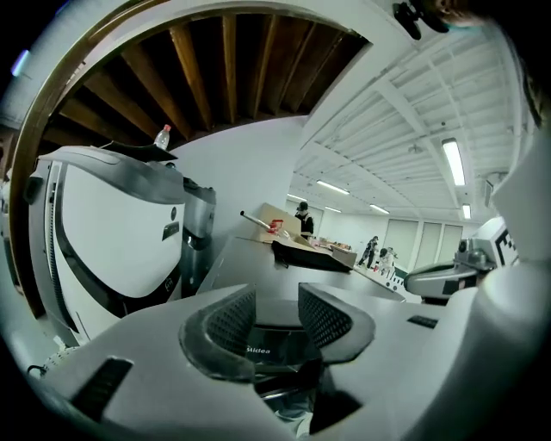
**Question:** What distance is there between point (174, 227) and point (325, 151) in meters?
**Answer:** 2.71 m

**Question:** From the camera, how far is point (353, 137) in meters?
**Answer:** 1.76 m

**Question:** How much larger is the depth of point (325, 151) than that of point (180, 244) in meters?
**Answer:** 1.76 m

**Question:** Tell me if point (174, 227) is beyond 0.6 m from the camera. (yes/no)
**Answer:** No

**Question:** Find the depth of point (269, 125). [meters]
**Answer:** 1.44 m

